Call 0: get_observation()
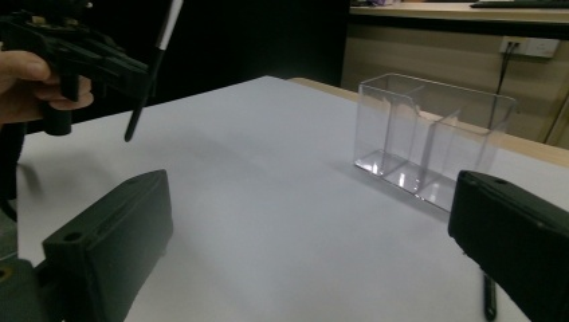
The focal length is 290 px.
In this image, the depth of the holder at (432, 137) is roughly 26 cm.
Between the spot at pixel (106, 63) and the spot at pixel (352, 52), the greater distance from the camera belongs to the spot at pixel (352, 52).
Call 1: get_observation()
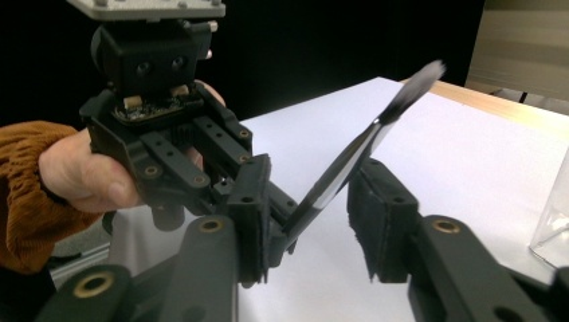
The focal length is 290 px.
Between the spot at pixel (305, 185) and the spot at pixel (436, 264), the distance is 27 cm.
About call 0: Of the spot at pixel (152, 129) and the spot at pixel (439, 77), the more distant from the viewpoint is the spot at pixel (439, 77).
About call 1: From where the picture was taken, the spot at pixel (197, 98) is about 17 cm away.
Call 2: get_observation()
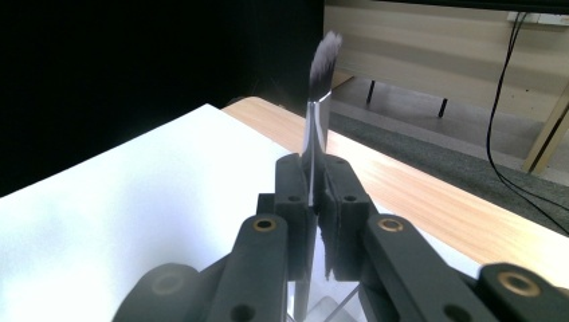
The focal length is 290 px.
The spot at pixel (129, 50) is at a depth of 73 cm.
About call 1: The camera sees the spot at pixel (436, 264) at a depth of 6 cm.
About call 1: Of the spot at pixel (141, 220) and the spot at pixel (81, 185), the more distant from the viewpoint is the spot at pixel (141, 220).
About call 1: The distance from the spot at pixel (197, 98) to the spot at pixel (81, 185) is 9 cm.
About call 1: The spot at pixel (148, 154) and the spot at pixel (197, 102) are 5 cm apart.
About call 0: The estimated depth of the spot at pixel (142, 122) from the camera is 49 cm.
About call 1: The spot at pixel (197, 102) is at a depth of 17 cm.
